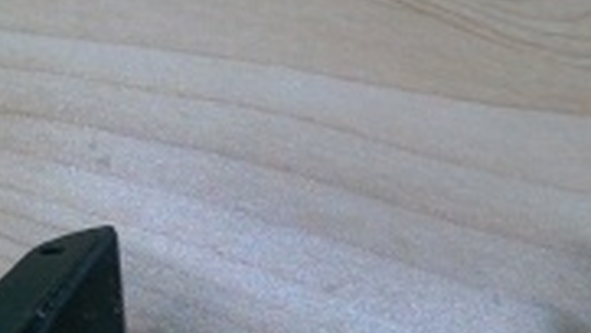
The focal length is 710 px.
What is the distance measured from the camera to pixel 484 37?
0.454ft

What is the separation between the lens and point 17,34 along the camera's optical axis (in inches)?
5.54

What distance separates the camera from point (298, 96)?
131mm

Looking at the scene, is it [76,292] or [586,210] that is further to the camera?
[586,210]

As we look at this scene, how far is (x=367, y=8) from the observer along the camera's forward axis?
143 mm

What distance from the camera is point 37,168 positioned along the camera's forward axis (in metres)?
0.123

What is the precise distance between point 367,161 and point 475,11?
0.042 meters

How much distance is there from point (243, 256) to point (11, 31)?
0.221ft

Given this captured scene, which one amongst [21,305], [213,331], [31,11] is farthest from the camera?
[31,11]

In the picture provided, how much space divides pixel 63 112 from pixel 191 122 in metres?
0.023

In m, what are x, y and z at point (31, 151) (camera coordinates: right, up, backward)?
(-0.046, 0.002, -0.125)

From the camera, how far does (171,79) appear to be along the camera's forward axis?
134 millimetres

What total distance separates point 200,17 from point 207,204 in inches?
1.67

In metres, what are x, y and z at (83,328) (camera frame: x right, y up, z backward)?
(-0.023, -0.018, -0.077)

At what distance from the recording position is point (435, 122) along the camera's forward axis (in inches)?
5.02

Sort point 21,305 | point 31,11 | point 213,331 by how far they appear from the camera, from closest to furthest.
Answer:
point 21,305 < point 213,331 < point 31,11

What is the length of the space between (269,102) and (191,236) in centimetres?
3.0

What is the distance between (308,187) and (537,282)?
40 mm

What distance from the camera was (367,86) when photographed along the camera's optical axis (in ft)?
0.433

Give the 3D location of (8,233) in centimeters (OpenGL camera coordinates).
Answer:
(-4.7, -1.1, -11.6)

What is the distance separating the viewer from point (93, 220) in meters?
0.117

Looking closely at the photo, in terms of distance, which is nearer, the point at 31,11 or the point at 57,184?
the point at 57,184

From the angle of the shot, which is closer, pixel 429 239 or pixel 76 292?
pixel 76 292
